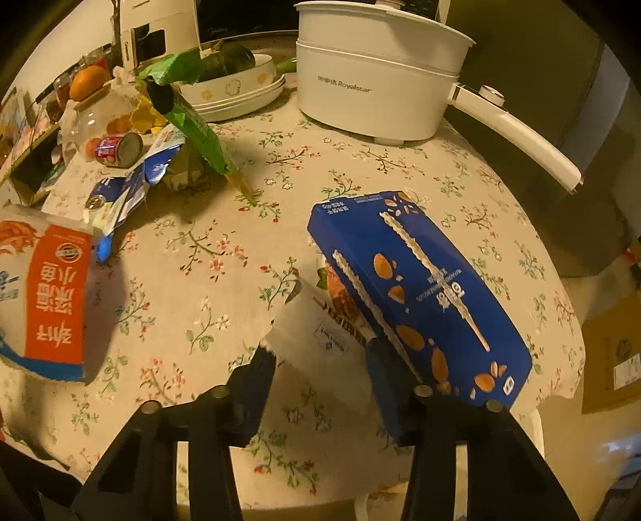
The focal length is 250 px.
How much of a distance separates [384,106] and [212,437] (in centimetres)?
30.8

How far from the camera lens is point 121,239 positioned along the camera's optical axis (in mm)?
186

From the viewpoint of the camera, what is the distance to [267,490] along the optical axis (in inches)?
4.16

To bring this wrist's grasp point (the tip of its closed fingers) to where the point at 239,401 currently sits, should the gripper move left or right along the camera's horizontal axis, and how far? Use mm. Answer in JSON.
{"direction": "left", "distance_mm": 28}

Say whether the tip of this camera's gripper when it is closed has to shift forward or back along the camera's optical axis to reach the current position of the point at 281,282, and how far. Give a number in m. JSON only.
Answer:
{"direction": "forward", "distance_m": 0.044}

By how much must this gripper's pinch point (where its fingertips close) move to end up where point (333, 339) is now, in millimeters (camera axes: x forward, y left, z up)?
(-9, -5, 8)

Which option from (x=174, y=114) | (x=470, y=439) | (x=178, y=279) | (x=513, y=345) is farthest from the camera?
(x=178, y=279)

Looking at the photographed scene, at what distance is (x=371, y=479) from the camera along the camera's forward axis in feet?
0.37

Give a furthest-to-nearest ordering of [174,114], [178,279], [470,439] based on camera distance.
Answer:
[178,279]
[174,114]
[470,439]

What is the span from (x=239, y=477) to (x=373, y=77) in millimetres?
356

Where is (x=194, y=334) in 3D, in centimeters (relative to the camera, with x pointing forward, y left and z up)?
(15.1, 8.7, -3.7)

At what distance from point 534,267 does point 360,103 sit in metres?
0.27

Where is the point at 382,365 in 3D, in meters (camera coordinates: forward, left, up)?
(0.090, -0.024, -0.033)

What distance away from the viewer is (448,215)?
0.716 feet

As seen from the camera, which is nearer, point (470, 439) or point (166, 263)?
point (470, 439)

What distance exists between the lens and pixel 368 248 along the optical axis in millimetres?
144

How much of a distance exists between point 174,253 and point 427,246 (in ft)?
0.65

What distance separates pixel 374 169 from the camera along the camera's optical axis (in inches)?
9.52

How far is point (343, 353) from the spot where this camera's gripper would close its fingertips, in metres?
0.01

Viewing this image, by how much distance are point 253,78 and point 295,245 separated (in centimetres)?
26.7

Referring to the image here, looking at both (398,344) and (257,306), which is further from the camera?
(257,306)

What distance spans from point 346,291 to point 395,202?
0.08 meters

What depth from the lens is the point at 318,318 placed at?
0.12 m

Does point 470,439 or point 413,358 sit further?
point 413,358

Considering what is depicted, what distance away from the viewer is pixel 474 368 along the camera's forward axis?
0.381 ft

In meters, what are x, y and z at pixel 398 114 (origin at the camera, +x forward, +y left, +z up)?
(0.227, -0.088, 0.193)

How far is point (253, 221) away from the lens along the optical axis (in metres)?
0.20
